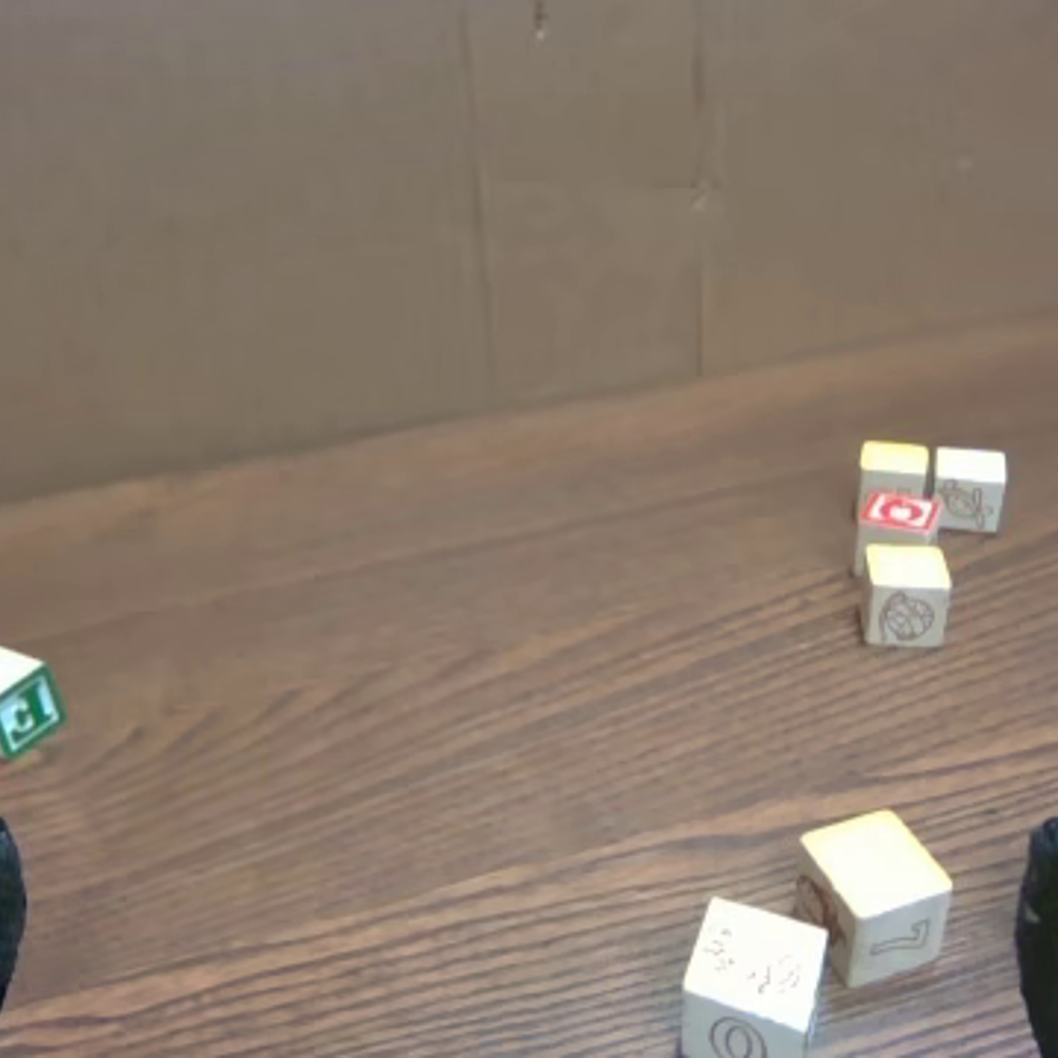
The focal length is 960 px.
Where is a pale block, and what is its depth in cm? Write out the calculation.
Position in the image: (968, 468)
Endpoints: (971, 451), (971, 530)
Apparent size = 530 - 451 = 79 px
Real size ≈ 3.8 cm
Distance = focal length * real size / apparent size = 960 * 3.8 / 79 = 46.2 cm
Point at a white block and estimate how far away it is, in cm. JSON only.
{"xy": [871, 886], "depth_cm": 25.5}
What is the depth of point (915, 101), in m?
0.61
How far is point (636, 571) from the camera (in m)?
0.45
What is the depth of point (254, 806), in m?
0.34
